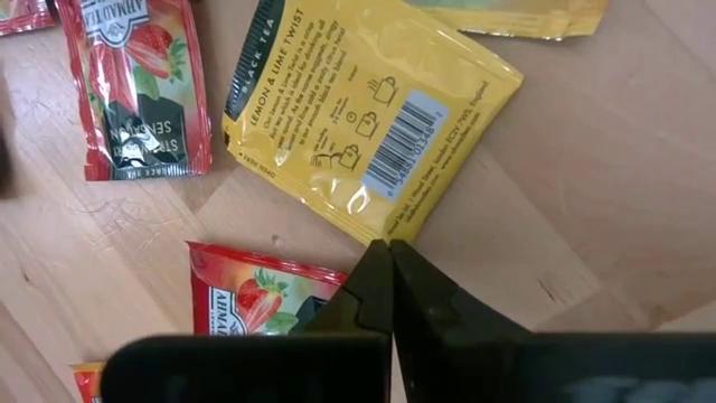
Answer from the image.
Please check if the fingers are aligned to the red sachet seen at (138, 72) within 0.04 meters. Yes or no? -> No.
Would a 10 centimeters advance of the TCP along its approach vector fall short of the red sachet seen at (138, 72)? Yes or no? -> No.
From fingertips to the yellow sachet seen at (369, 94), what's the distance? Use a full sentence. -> Right now, the yellow sachet seen at (369, 94) is 49 millimeters from the gripper tips.
